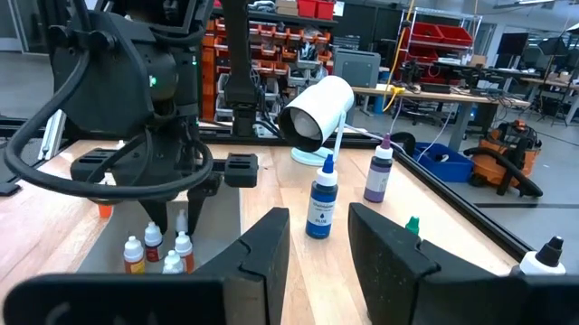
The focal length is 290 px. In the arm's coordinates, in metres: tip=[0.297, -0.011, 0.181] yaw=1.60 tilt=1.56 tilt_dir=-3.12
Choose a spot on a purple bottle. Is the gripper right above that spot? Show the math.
Purple bottle: pixel (379, 171)
Going straight down, the gripper lands: below the picture
Offset right in the picture ≈ 0.137 m
Offset up in the picture ≈ 0.330 m
Picture right, in the arm's axes = (cos(yaw), sin(yaw)) = (cos(1.60), sin(1.60)) = (-0.029, 1.000)
Picture up, in the arm's axes = (-sin(yaw), cos(yaw)) = (-1.000, -0.029)
Move = offset right × picture right + offset up × picture up = 0.137 × (-0.029, 1.000) + 0.330 × (-1.000, -0.029) = (-0.334, 0.127) m
New position = tip + move = (0.297, -0.011) + (-0.334, 0.127) = (-0.037, 0.116) m
Length of the move = √((-0.334)² + 0.127²) = 0.357 m
Lined up (within 0.02 m)? 0.357 ≥ 0.02, so no
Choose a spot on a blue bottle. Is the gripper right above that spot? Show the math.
Blue bottle: pixel (318, 209)
Going straight down, the gripper lands: below the picture
Offset right in the picture ≈ 0.034 m
Offset up in the picture ≈ 0.228 m
Picture right, in the arm's axes = (cos(yaw), sin(yaw)) = (cos(1.60), sin(1.60)) = (-0.029, 1.000)
Picture up, in the arm's axes = (-sin(yaw), cos(yaw)) = (-1.000, -0.029)
Move = offset right × picture right + offset up × picture up = 0.034 × (-0.029, 1.000) + 0.228 × (-1.000, -0.029) = (-0.229, 0.027) m
New position = tip + move = (0.297, -0.011) + (-0.229, 0.027) = (0.068, 0.016) m
Length of the move = √((-0.229)² + 0.027²) = 0.231 m
Lined up (within 0.02 m)? 0.231 ≥ 0.02, so no
